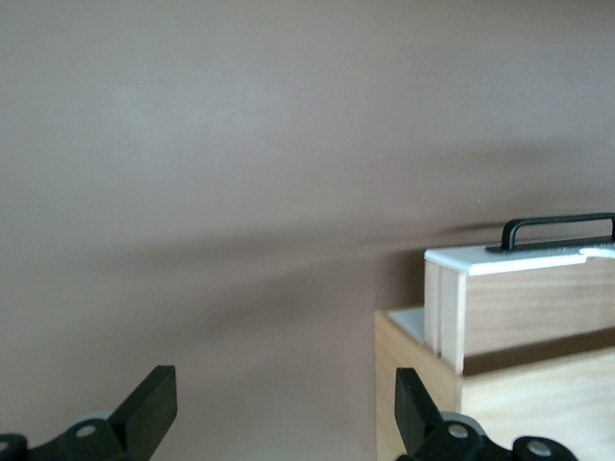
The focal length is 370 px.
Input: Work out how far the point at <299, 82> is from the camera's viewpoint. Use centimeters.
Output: Around 45.7 centimeters.
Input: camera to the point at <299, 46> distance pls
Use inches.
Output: About 17.7 inches.
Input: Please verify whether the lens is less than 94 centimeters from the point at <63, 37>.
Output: Yes
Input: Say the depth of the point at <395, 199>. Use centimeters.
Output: Somewhere near 52.0 centimeters.
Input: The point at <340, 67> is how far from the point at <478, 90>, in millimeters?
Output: About 207 millimeters apart.
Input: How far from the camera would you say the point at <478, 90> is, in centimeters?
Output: Its depth is about 52.3 centimeters.
